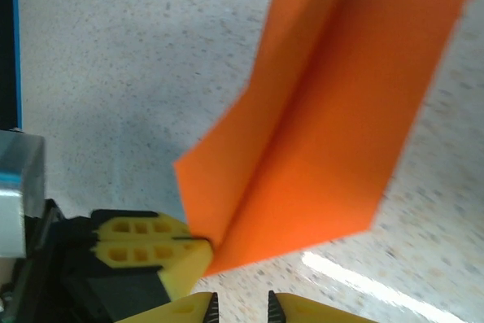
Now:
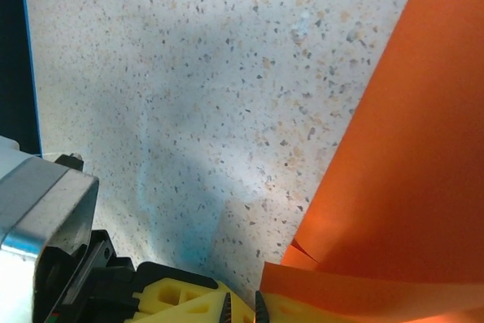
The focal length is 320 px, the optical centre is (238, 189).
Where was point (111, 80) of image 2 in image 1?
[98, 76]
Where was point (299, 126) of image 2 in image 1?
[227, 74]
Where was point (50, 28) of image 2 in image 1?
[42, 46]
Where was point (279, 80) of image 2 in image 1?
[214, 50]
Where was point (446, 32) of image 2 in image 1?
[289, 9]
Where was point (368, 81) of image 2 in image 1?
[259, 40]
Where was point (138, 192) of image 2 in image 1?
[118, 159]
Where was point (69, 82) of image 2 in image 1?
[58, 87]
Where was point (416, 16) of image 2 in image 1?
[276, 3]
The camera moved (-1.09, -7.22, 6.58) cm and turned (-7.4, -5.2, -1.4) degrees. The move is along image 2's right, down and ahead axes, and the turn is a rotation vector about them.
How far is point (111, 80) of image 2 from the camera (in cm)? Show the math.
Match in image 1: (98, 76)
Lens distortion: small
Without the rotation = (98, 76) rotated by (7.4, 5.2, 1.4) degrees = (128, 29)
Disparity in y = 29 - 80 = -51 px
Pixels from centre = 29 - 189 = -160 px
Depth = (focal length * move down - pixels from centre * move ahead) / disparity = (320 * (-7.22) - (-160) * 6.58) / (-51) = (-2310.4 - (-1052.8)) / (-51) = -1257.6 / (-51) = 24.7 cm
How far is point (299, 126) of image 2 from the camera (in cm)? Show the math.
Match in image 1: (227, 74)
Lens distortion: small
Without the rotation = (227, 74) rotated by (7.4, 5.2, 1.4) degrees = (260, 25)
Disparity in y = 25 - 126 = -101 px
Pixels from centre = 25 - 189 = -164 px
Depth = (focal length * move down - pixels from centre * move ahead) / disparity = (320 * (-7.22) - (-164) * 6.58) / (-101) = (-2310.4 - (-1079.12)) / (-101) = -1231.28 / (-101) = 12.2 cm
